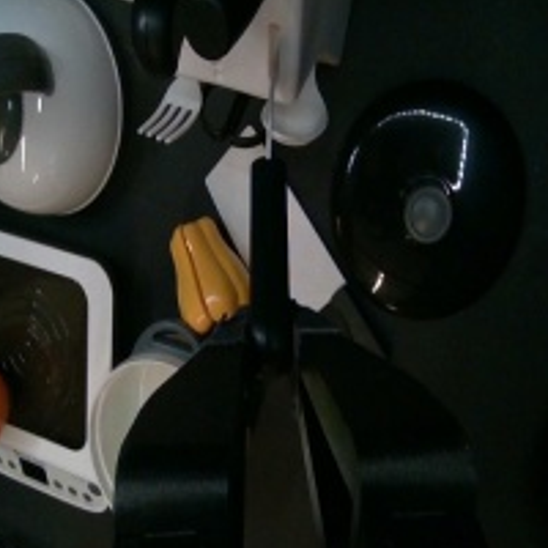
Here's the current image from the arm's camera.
The range from the camera to the spot at 442,505 is 74 millimetres.
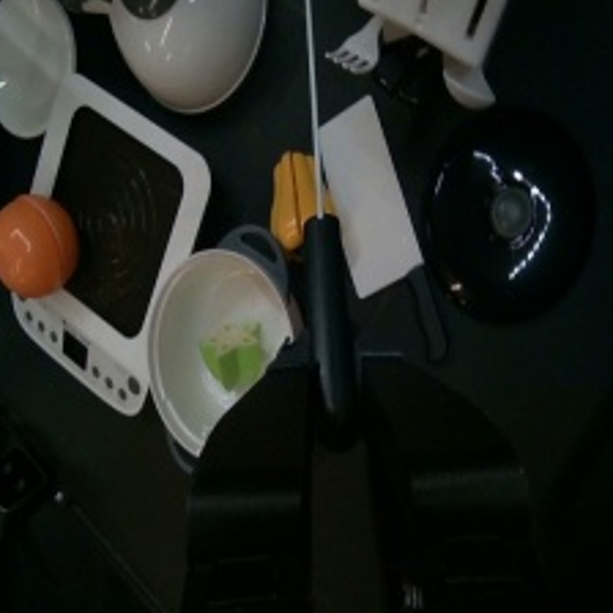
The range from the camera to the spot at 94,264 is 347 millimetres.
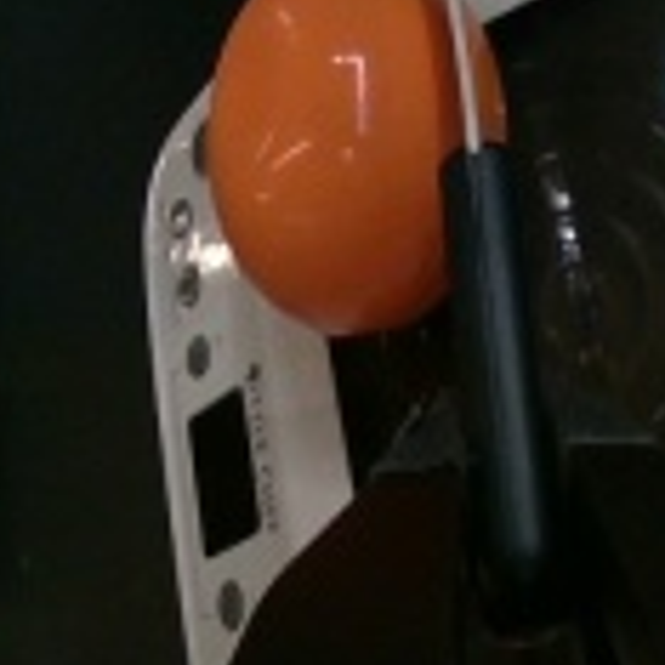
The range from the camera to the spot at 582,179 is 193 millimetres.
